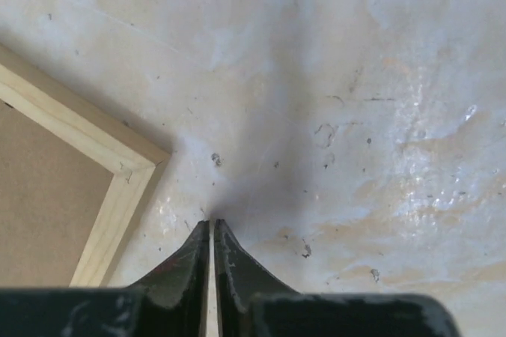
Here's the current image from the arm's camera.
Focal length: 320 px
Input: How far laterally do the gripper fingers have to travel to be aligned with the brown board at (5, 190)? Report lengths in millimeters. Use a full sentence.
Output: Measured left/right from the fingertips, the brown board at (5, 190) sits 112 mm to the left.
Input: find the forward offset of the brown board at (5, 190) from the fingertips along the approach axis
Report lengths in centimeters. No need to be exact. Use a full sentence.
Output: Depth-wise, along the approach, the brown board at (5, 190) lies in front of the fingers by 3 cm.
